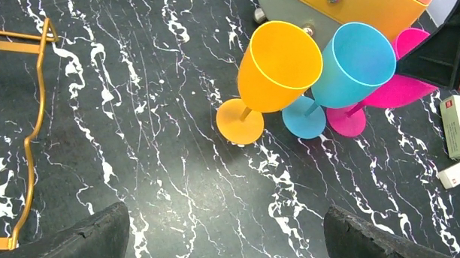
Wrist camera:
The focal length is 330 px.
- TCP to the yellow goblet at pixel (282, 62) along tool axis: 273 millimetres
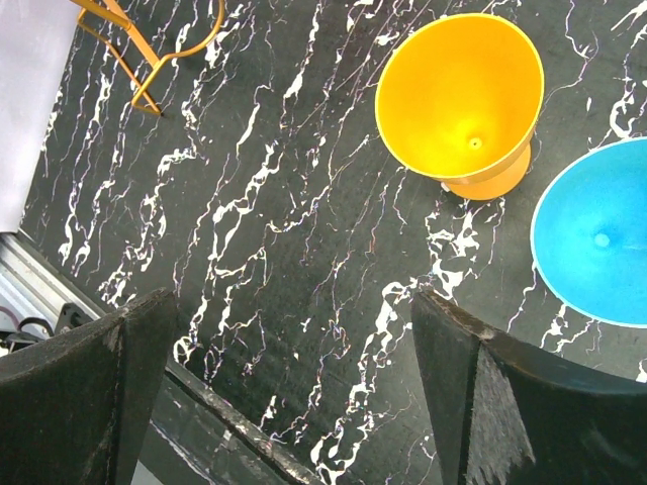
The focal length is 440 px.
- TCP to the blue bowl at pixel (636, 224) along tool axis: 96 millimetres
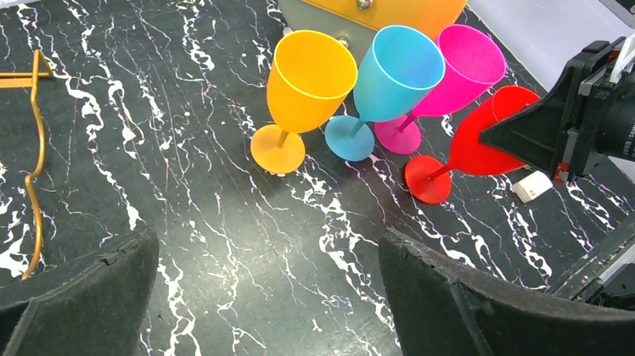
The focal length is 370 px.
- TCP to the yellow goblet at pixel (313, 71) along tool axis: 274 millimetres
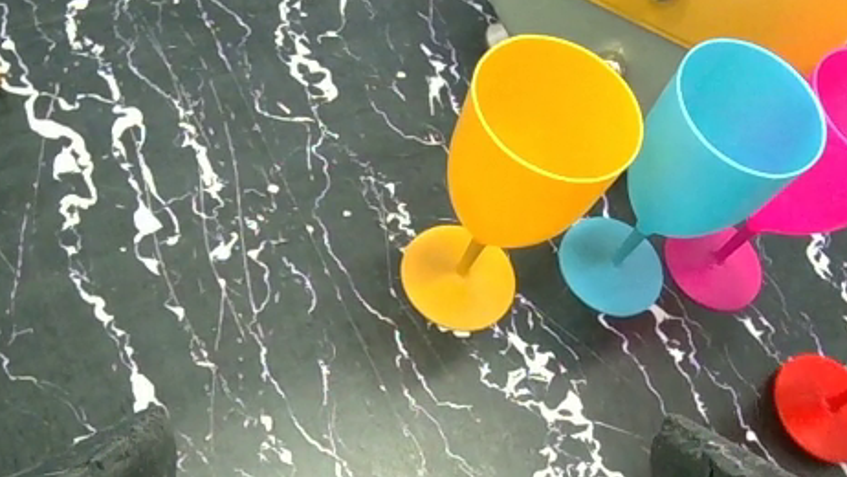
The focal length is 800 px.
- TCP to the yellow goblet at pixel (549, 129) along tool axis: 266 millimetres
